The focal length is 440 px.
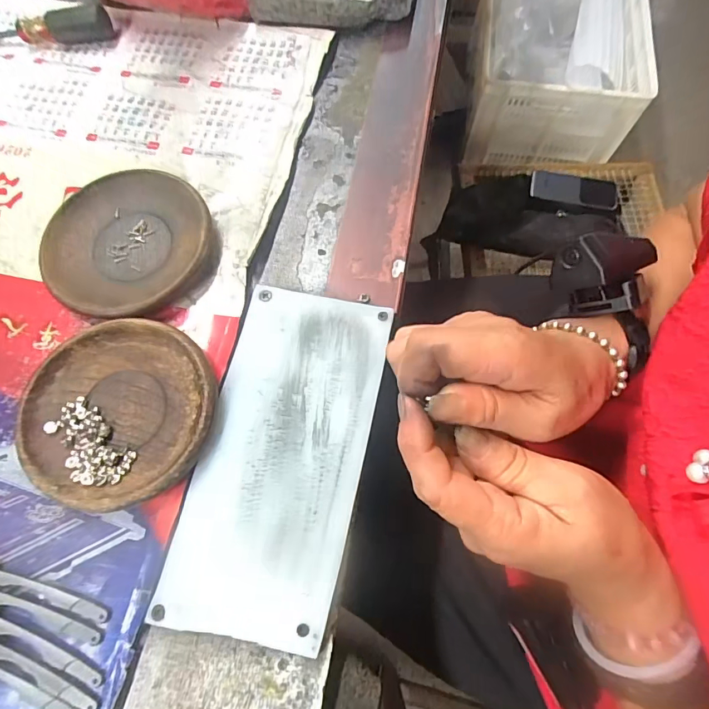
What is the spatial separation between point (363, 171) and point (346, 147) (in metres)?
0.026

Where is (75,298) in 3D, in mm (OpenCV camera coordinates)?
(-182, -37, 286)

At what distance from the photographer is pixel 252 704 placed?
0.219 m

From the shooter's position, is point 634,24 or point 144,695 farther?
point 634,24

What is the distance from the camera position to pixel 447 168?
1152 millimetres

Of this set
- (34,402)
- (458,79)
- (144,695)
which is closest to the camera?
(144,695)

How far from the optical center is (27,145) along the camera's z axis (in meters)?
0.351

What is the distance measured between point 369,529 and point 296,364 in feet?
0.558

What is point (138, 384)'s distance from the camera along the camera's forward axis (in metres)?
0.271

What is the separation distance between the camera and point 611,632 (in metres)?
0.219

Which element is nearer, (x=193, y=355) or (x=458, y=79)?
(x=193, y=355)

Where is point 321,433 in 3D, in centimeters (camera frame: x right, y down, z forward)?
(-1.9, 4.6, 25.6)

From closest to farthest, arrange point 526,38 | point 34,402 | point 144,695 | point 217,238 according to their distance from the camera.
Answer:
point 144,695 → point 34,402 → point 217,238 → point 526,38

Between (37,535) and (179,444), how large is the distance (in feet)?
0.313

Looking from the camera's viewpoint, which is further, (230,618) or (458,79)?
(458,79)

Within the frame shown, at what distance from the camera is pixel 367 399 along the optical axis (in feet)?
0.858

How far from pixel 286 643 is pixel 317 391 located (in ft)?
0.432

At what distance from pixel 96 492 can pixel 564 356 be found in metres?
0.256

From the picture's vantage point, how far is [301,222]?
316mm

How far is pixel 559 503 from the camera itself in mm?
194

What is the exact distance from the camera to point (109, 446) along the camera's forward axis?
10.12 inches

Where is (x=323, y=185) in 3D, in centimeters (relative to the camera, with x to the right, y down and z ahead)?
(-2.3, -12.6, 32.5)

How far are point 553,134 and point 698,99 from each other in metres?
0.725
